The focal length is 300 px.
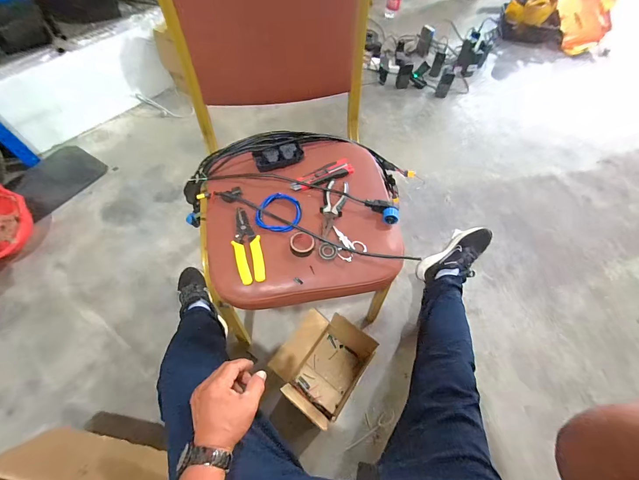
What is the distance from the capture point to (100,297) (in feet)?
3.169

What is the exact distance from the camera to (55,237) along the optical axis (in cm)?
104.1

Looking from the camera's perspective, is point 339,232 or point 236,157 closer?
point 339,232

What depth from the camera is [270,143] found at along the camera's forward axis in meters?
0.665

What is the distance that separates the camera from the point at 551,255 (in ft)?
3.527

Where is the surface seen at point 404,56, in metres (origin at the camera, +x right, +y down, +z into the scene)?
(0.434, -0.941, 1.526)

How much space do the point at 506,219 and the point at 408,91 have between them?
0.810 m

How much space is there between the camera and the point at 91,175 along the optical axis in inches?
45.60

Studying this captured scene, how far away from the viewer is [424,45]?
1606mm

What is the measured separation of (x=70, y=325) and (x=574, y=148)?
6.688 feet

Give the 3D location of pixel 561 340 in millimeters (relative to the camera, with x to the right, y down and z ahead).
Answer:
(766, 318, 943)

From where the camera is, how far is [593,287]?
1.000m

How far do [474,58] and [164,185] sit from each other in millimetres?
1607

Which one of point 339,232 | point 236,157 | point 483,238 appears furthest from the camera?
point 483,238

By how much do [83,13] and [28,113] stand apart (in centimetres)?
42.9

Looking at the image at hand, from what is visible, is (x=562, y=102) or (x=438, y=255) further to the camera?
(x=562, y=102)

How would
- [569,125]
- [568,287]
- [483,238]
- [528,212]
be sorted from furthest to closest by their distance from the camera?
[569,125] → [528,212] → [568,287] → [483,238]

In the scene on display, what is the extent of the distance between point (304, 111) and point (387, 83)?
48.8cm

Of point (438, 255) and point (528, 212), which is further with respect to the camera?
point (528, 212)

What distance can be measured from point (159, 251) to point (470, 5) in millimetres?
2258

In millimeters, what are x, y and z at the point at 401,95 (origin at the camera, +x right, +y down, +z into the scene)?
(416, -736, 1519)

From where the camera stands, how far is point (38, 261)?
0.985m

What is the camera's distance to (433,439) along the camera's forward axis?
20.68 inches
